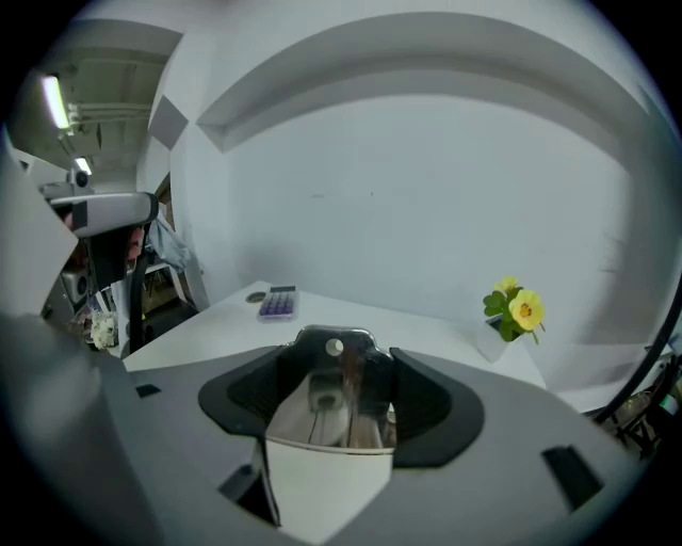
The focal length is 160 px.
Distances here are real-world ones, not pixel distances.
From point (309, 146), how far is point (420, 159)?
337 mm

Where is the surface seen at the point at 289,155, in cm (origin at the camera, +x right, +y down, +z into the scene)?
(-18.2, -39.5, 46.8)

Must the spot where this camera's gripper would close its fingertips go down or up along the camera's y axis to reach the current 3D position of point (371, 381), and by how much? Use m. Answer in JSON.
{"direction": "down", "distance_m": 0.019}

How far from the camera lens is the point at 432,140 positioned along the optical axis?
0.999ft

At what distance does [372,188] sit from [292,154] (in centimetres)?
30.7

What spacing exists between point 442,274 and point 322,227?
388 millimetres

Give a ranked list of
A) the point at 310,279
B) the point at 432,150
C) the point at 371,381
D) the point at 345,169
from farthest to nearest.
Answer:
the point at 310,279, the point at 345,169, the point at 432,150, the point at 371,381

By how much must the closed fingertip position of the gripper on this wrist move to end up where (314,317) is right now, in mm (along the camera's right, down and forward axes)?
(-58, 58, 261)

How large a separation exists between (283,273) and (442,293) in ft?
1.915

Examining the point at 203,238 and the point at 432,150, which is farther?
the point at 203,238

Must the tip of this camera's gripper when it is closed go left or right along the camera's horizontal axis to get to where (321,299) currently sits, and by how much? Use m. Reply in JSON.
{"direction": "left", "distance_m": 0.053}

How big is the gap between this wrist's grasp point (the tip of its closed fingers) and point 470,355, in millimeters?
311

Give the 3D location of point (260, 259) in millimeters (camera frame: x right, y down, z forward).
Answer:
(-372, -48, 685)

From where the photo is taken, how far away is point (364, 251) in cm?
47.5

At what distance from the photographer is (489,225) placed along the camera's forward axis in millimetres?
313

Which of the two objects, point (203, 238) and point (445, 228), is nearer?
point (445, 228)

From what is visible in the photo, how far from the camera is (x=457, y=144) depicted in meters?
0.282

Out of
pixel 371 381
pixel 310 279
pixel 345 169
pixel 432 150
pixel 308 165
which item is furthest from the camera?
pixel 310 279

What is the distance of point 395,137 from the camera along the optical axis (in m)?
0.336

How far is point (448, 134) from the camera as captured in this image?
28.3cm

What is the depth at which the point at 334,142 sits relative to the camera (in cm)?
40.1

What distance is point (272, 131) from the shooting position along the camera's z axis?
46.0 cm

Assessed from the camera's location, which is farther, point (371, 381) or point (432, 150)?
point (432, 150)

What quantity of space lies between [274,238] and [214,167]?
1.633 feet

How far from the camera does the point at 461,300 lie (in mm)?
395

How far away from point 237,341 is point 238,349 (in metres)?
0.022

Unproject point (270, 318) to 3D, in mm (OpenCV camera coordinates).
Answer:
(-160, 107, 332)
